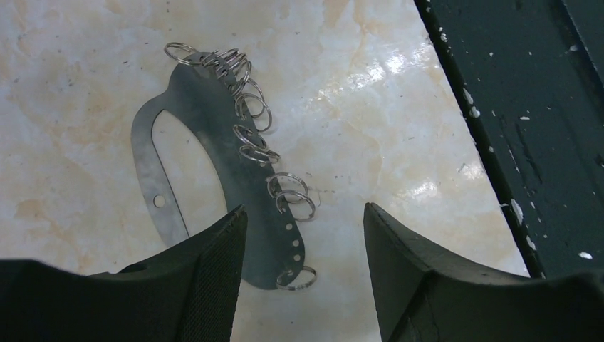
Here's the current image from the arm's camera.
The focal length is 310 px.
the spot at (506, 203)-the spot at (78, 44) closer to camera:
the spot at (506, 203)
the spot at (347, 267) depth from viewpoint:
17.7 cm
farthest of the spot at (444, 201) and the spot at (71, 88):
the spot at (71, 88)
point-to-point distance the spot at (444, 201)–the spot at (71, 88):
24.7 cm
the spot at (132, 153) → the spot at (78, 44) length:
8.5 cm
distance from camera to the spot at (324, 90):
18.2 cm
